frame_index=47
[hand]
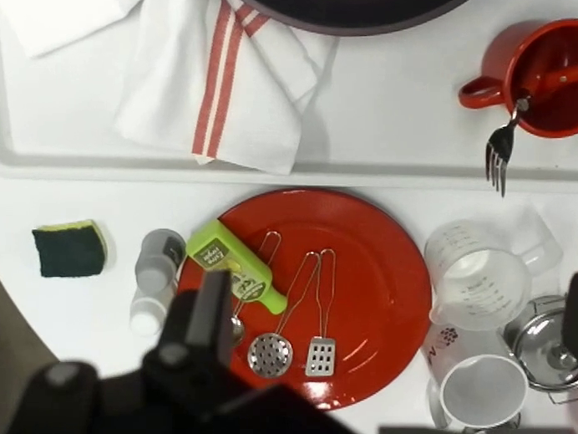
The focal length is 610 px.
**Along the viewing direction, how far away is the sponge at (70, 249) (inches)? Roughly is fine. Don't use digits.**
Twenty-four inches.

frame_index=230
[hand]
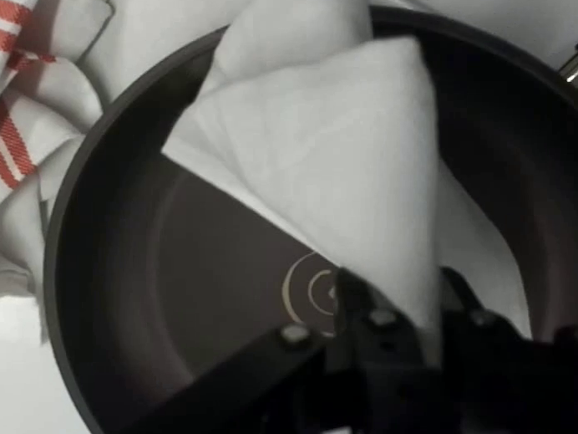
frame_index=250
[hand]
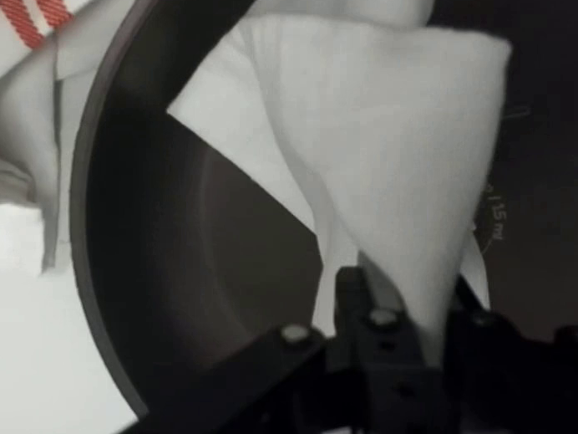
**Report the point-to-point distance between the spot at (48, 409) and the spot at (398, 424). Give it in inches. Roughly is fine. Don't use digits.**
Thirteen inches.

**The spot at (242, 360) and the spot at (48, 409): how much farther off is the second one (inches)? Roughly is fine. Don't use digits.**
Ten inches.

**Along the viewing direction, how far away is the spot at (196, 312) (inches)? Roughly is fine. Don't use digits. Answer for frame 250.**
Twelve inches.

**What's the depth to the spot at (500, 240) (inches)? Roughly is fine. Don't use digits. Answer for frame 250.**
Twelve inches.

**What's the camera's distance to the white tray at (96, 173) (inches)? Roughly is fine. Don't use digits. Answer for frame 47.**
Twenty-two inches.

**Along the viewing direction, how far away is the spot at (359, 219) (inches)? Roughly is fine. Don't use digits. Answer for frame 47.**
Twenty-three inches.

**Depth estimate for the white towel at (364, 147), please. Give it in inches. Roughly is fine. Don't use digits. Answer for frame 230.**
Six inches.

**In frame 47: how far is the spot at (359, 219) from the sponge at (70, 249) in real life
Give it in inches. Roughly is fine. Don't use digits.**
Eleven inches.

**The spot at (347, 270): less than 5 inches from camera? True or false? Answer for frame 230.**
False.

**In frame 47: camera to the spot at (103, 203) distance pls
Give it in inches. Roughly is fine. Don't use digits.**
Twenty-three inches.

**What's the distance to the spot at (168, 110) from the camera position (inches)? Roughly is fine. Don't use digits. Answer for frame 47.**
Twenty-one inches.

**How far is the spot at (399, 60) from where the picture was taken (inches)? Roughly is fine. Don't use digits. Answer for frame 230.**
Six inches.

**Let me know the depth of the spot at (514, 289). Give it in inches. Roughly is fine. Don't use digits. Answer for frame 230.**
Thirteen inches.

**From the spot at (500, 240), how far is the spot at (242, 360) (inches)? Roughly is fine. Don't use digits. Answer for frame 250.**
Eight inches.

